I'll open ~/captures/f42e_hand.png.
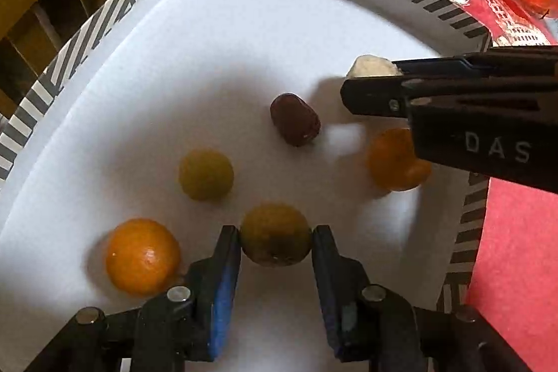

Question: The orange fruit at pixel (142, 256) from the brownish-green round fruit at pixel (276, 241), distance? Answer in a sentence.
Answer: The direct distance between the orange fruit at pixel (142, 256) and the brownish-green round fruit at pixel (276, 241) works out to 5.1 centimeters.

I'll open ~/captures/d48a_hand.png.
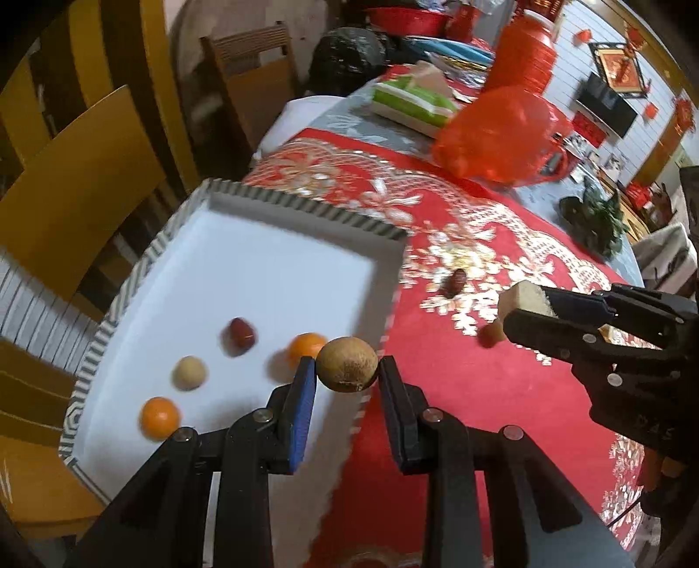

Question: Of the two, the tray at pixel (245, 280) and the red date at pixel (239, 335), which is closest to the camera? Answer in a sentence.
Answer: Comparing the tray at pixel (245, 280) and the red date at pixel (239, 335), the smaller distance from the camera belongs to the red date.

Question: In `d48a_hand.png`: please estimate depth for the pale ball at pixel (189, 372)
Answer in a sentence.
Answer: The distance from the camera to the pale ball at pixel (189, 372) comes out to 16.9 centimeters.

